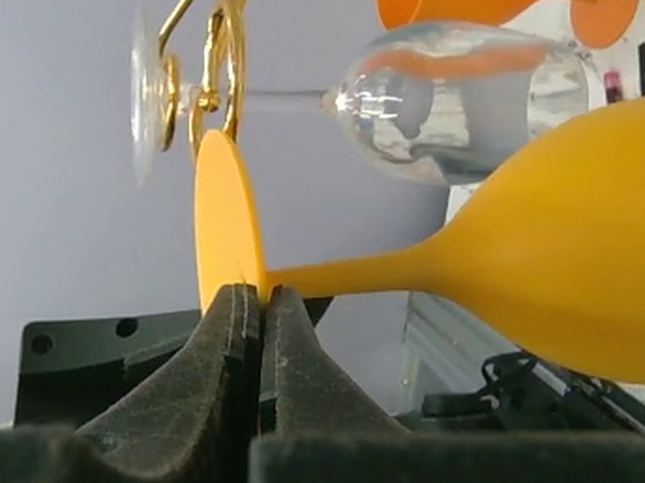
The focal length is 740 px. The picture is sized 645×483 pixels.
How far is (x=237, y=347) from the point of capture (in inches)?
4.25

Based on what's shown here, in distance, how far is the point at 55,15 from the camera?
0.643 meters

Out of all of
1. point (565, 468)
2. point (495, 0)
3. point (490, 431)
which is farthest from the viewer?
point (490, 431)

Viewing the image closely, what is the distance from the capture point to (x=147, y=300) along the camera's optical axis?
74.8 centimetres

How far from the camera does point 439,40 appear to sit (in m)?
0.302

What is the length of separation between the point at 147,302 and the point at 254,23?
11.79 inches

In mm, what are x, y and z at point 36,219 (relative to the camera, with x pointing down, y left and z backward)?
(-21, 274, -691)

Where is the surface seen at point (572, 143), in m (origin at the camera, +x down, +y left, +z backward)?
(-0.025, -0.063, -0.185)

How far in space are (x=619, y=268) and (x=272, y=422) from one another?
116 mm

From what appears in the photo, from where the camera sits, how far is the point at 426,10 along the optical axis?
46.6 cm

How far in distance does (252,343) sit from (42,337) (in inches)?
7.25

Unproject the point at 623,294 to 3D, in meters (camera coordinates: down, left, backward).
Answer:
(0.012, -0.069, -0.173)

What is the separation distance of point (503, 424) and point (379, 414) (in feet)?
1.643

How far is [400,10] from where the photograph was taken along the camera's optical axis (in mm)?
510

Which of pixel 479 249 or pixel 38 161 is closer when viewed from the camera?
pixel 479 249

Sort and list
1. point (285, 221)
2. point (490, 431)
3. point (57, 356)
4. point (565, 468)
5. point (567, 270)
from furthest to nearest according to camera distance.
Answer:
point (285, 221)
point (490, 431)
point (57, 356)
point (567, 270)
point (565, 468)

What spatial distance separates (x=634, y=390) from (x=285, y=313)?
466 mm

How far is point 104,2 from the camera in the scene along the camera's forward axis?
0.652m

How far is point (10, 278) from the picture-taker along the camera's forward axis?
700 millimetres

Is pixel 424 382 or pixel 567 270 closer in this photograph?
pixel 567 270

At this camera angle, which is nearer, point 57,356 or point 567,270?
point 567,270

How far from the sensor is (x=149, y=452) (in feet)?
0.229

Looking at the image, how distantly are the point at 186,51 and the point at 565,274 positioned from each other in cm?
57.8
